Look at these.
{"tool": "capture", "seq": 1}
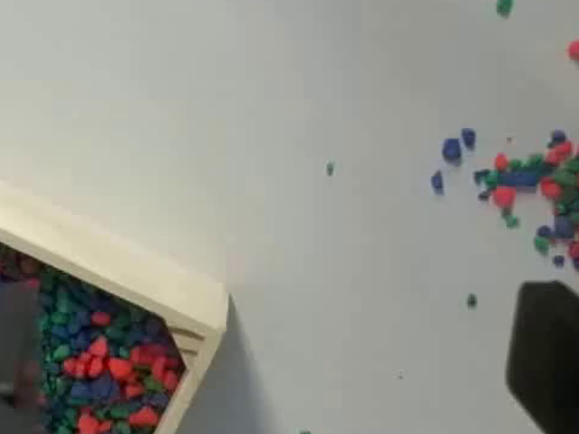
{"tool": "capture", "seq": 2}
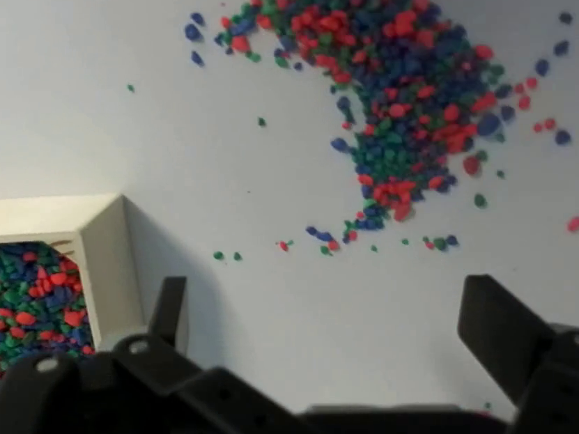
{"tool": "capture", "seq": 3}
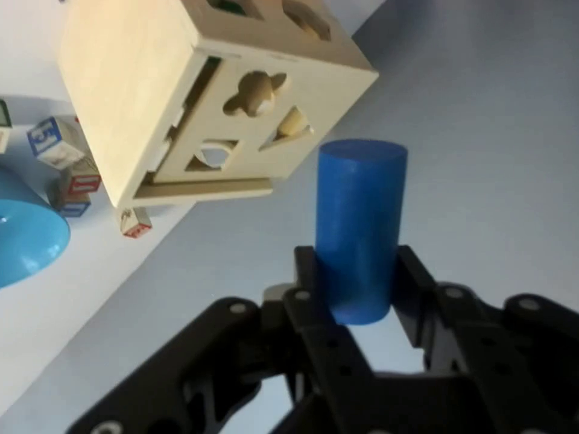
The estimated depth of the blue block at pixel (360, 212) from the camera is 14.2 cm.
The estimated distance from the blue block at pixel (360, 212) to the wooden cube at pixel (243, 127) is 17.5 cm.
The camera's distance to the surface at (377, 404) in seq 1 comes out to 34.7 cm.
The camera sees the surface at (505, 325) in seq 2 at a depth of 14.2 cm.
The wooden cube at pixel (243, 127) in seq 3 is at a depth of 29.9 cm.
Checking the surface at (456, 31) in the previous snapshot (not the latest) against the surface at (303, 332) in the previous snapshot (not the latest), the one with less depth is the surface at (456, 31) in the previous snapshot (not the latest).
